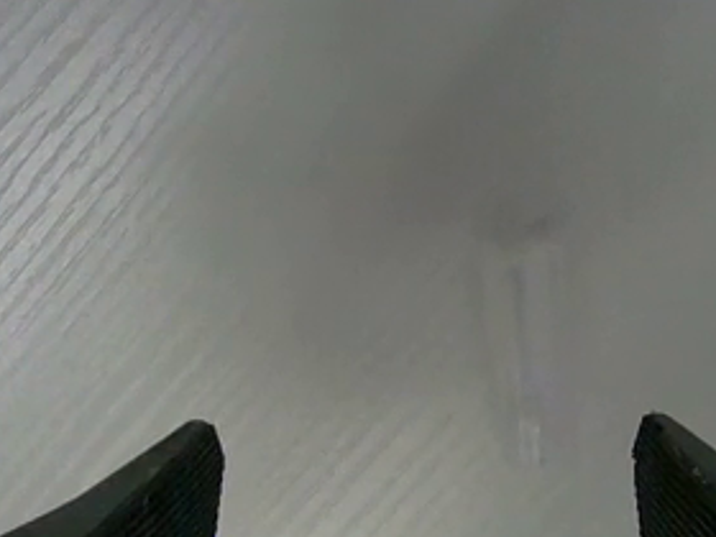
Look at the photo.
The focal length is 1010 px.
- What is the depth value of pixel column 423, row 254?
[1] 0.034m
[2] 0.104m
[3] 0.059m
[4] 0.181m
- [4]
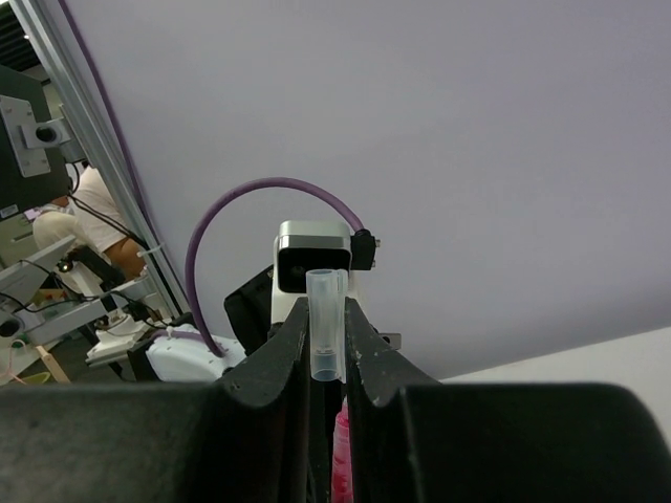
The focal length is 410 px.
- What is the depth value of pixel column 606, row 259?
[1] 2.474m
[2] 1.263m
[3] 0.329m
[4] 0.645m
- [4]
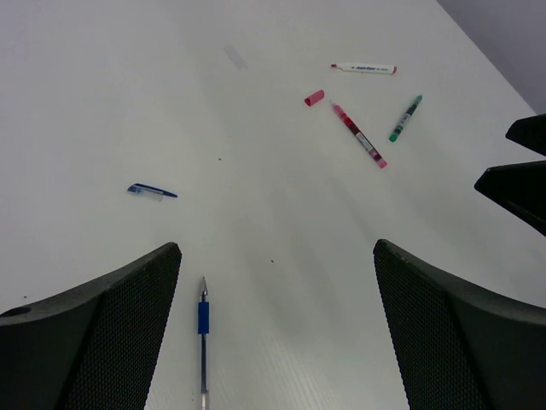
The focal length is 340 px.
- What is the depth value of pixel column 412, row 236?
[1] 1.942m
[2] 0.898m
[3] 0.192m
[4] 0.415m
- [4]
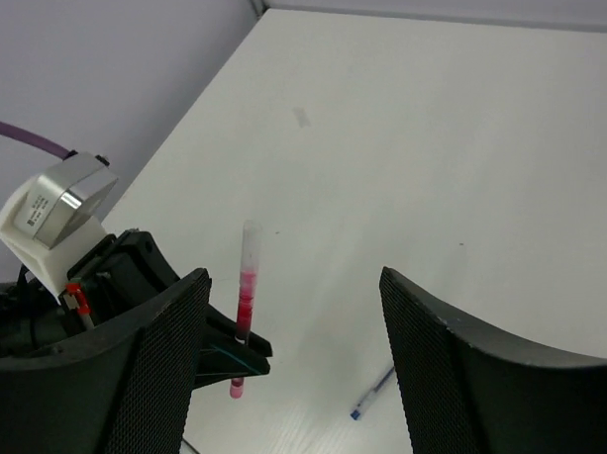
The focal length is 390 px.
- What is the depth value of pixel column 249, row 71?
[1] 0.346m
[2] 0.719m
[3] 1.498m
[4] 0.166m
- [2]
